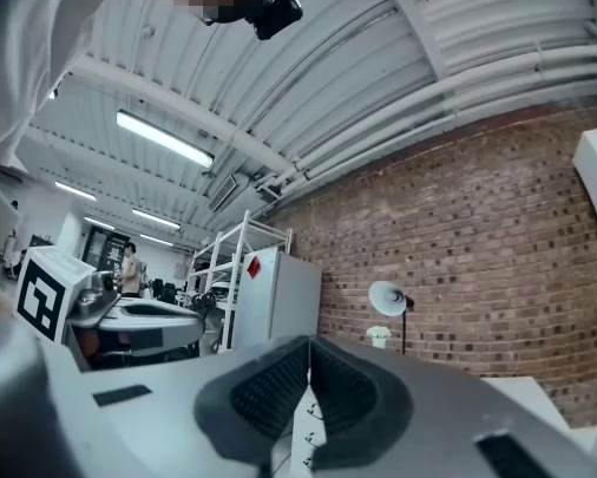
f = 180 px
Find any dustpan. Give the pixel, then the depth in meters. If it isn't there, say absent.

absent

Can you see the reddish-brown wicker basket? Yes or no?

No.

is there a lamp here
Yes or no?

Yes.

